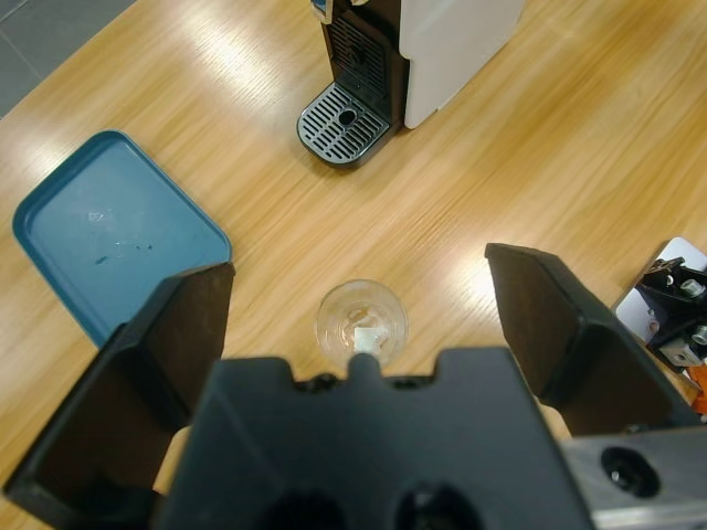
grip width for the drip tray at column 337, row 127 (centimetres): 8.3
